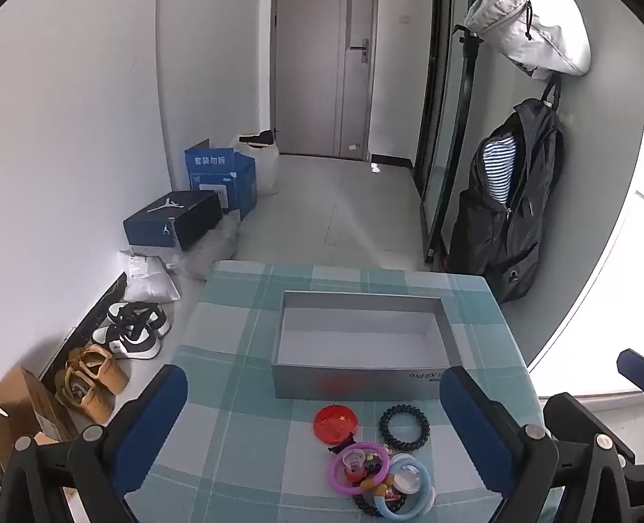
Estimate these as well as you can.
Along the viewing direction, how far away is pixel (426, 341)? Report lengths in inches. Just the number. 13.3
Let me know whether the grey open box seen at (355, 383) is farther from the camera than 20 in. No
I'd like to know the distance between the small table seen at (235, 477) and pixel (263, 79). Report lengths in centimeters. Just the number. 260.0
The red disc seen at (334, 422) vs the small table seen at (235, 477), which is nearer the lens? small table
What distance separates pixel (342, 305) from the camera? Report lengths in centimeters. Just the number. 32.8
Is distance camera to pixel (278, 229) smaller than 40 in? No
